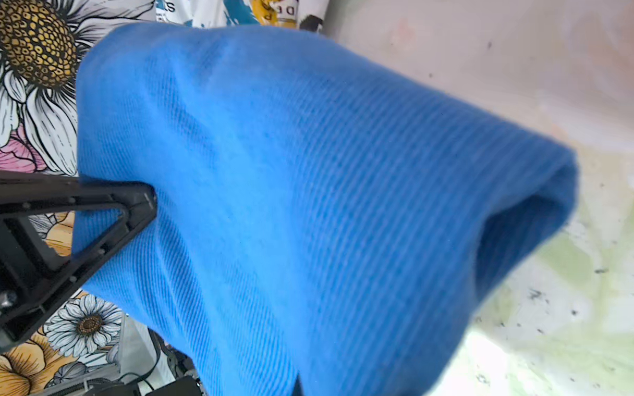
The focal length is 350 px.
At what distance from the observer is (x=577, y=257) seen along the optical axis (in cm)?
16.5

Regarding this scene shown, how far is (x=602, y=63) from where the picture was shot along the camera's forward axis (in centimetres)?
15.1

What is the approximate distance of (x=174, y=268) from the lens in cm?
16.9

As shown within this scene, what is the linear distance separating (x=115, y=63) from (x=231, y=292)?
0.11 m

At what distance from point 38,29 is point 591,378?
62.9cm

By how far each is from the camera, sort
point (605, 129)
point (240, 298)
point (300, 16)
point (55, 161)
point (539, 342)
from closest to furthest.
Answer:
point (240, 298), point (605, 129), point (539, 342), point (300, 16), point (55, 161)

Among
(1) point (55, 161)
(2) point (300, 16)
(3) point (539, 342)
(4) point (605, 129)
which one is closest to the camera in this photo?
(4) point (605, 129)

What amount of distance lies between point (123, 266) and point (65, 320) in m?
0.58

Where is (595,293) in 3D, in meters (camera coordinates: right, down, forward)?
(0.130, 0.041, 0.161)

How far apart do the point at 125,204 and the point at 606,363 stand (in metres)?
0.24

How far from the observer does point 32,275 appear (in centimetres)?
16.9

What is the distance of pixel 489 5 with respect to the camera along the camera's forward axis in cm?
18.3

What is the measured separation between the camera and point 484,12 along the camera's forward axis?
0.608ft

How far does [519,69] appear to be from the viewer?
17.5 centimetres

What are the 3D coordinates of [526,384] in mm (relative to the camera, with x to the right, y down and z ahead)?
(111, 92, 186)

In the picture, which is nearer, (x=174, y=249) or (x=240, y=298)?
(x=240, y=298)

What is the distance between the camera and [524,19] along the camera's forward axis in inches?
6.77

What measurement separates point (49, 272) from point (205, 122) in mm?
123

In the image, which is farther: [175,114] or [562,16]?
[562,16]

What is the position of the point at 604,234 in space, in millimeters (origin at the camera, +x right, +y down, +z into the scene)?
(131, 15, 157)

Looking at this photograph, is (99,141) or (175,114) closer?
(175,114)

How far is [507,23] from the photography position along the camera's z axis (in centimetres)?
17.7
